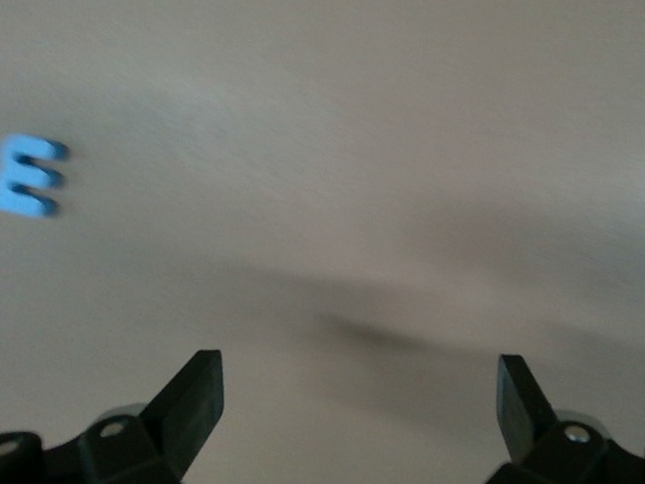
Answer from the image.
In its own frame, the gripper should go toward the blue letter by 158 mm left and 69 mm up.
